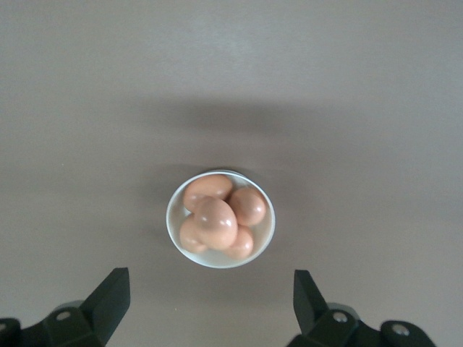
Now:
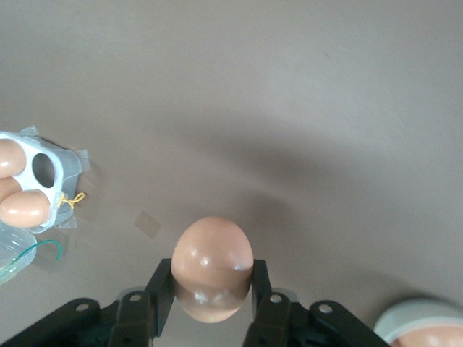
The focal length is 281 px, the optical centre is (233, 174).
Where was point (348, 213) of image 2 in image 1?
[122, 124]
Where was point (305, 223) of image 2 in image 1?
[95, 145]
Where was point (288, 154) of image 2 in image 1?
[52, 91]
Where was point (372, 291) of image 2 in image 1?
[169, 181]
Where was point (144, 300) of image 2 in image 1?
on the gripper
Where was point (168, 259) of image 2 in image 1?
on the gripper
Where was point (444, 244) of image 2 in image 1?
[199, 123]
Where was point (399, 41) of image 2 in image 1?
out of view
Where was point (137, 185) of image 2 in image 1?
out of view
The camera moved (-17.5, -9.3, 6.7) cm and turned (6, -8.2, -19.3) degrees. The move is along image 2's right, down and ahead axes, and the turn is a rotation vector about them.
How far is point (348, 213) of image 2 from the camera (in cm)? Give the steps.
In image 1: (122, 124)
Lens distortion: small
With the camera's turn undone = (122, 124) rotated by (-6, 8.2, 19.3) degrees = (184, 130)
Parallax in x = 184 - 348 = -164 px
Pixels from centre = 184 - 233 = -49 px
Depth = (focal length × move right - pixels from centre × move ahead) / parallax = (281 × (-17.5) - (-49) × 6.7) / (-164) = (-4917.5 - (-328.3)) / (-164) = -4589.2 / (-164) = 28.0 cm
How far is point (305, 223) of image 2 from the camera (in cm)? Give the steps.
In image 1: (95, 145)
Lens distortion: small
With the camera's turn undone = (95, 145) rotated by (-6, 8.2, 19.3) degrees = (154, 140)
Parallax in x = 154 - 305 = -151 px
Pixels from centre = 154 - 233 = -79 px
Depth = (focal length × move right - pixels from centre × move ahead) / parallax = (281 × (-17.5) - (-79) × 6.7) / (-151) = (-4917.5 - (-529.3)) / (-151) = -4388.2 / (-151) = 29.1 cm
